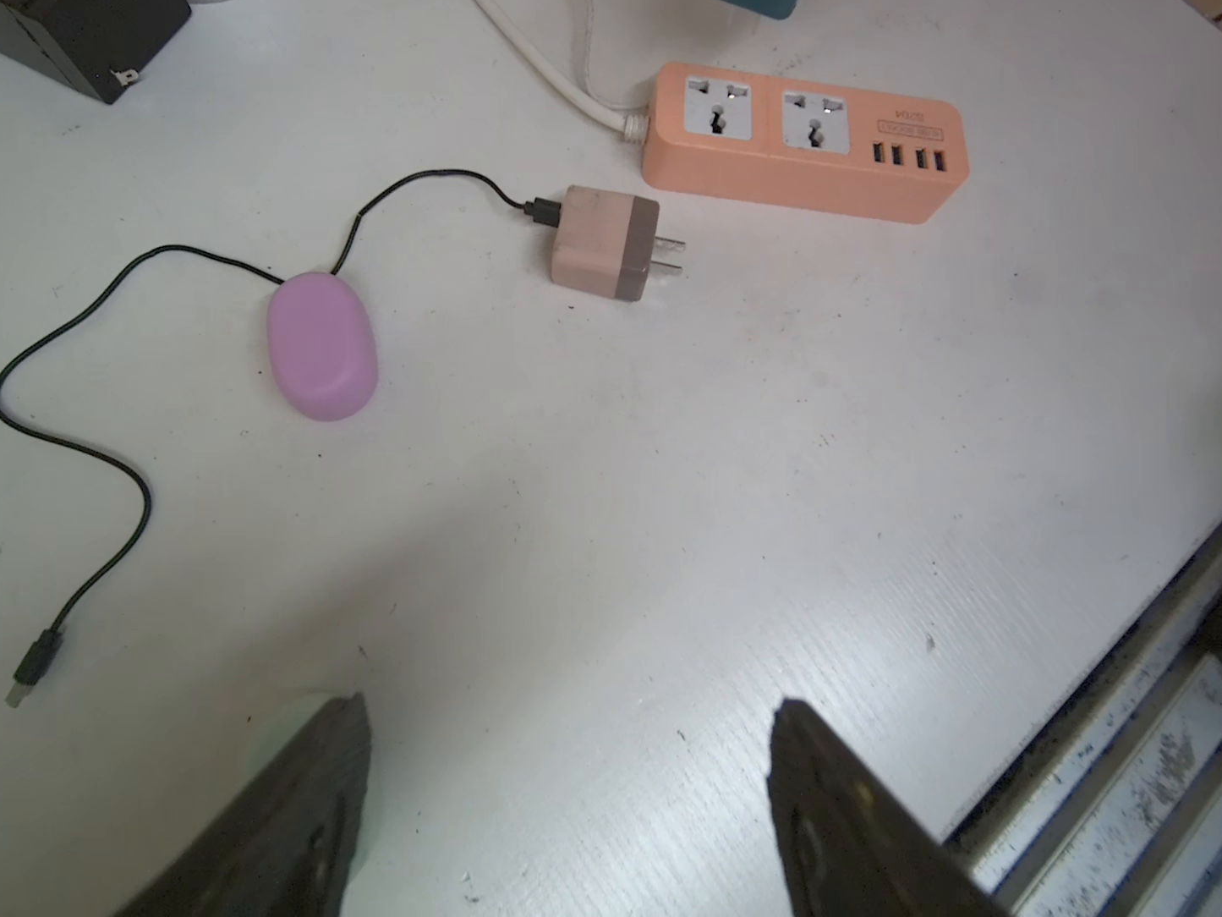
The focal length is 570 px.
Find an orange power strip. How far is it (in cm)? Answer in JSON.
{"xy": [765, 140], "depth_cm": 27.2}
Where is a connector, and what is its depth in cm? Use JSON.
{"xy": [607, 242], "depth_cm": 25.7}
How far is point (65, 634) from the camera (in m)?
0.217
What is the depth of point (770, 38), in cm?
33.6
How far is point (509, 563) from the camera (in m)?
0.236
